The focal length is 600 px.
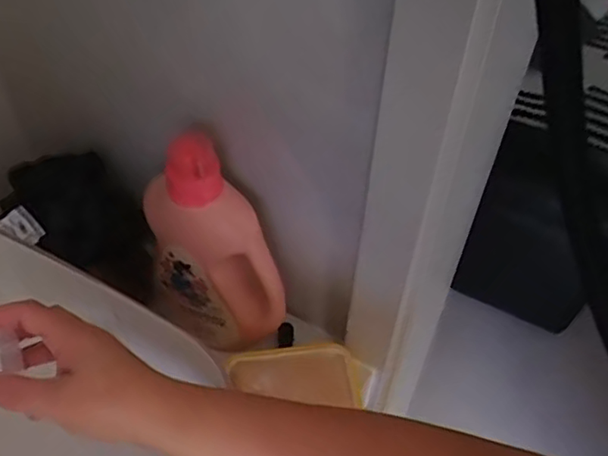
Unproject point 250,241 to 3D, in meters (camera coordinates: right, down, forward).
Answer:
(-0.047, 0.012, 0.528)

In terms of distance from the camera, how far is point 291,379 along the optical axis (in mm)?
564

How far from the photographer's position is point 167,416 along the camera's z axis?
14.95 inches

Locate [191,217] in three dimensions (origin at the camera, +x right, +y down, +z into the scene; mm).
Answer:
(-96, -9, 511)

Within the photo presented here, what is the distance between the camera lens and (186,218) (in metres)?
0.511

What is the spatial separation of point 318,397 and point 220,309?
0.125 metres

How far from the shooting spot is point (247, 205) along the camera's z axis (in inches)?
20.42

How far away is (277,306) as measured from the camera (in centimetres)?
57.4

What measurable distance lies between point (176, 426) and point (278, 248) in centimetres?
25.7

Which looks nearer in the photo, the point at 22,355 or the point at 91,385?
the point at 91,385

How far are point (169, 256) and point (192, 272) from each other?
2.6 cm

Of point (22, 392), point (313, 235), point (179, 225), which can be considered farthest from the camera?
point (313, 235)

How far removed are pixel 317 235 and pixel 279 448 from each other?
240mm

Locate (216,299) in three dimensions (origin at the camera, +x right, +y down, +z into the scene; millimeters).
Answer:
(-83, 68, 564)

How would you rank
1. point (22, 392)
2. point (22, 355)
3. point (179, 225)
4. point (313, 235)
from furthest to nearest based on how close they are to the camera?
point (313, 235) > point (179, 225) > point (22, 355) > point (22, 392)

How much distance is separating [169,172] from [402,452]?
0.277 m

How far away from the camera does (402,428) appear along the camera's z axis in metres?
0.390

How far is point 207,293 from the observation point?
0.560 meters

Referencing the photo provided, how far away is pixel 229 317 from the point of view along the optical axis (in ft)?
1.892

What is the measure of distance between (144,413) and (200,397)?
0.122 feet

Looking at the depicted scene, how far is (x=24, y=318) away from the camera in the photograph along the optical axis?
1.287 feet

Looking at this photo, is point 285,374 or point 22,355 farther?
point 285,374

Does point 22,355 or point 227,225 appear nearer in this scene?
point 22,355
